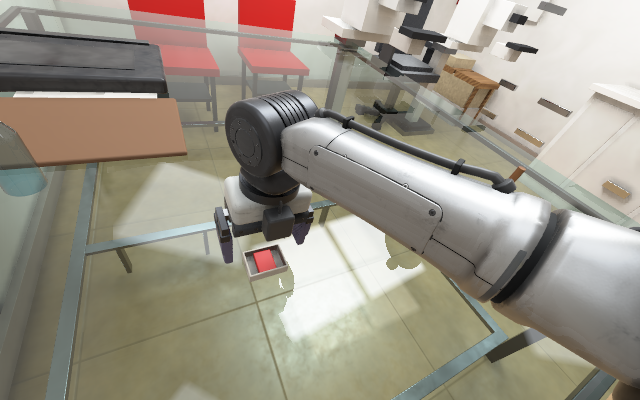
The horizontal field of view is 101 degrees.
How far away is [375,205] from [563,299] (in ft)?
0.35

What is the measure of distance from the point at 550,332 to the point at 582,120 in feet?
9.06

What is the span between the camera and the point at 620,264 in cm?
11.4

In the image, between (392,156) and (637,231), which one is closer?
(637,231)

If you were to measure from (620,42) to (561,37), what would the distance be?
44.3 cm

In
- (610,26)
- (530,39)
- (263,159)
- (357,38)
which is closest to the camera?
(263,159)

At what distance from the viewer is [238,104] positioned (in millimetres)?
225

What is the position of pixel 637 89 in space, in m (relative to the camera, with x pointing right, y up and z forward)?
(2.597, 0.904, 2.157)

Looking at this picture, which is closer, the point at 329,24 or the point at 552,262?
the point at 552,262

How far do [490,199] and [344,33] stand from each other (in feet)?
5.62

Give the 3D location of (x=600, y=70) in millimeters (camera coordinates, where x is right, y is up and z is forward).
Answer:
(2470, 1140, 2322)

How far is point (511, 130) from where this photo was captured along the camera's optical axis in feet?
9.88

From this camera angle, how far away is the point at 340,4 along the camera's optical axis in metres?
2.67

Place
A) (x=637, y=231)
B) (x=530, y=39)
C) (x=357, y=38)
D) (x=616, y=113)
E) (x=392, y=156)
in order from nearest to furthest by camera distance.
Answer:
(x=637, y=231) → (x=392, y=156) → (x=357, y=38) → (x=616, y=113) → (x=530, y=39)

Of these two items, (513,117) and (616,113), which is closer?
(616,113)

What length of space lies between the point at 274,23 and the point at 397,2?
1.19m

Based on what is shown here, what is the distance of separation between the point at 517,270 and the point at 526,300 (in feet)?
0.05

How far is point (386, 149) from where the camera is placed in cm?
19.7

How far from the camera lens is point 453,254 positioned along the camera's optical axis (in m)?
0.17

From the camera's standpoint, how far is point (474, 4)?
194.6cm

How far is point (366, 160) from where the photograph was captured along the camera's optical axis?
189 millimetres

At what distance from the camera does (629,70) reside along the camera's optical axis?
217.7cm

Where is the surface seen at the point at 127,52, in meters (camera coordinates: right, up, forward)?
(-0.571, 0.437, 0.782)
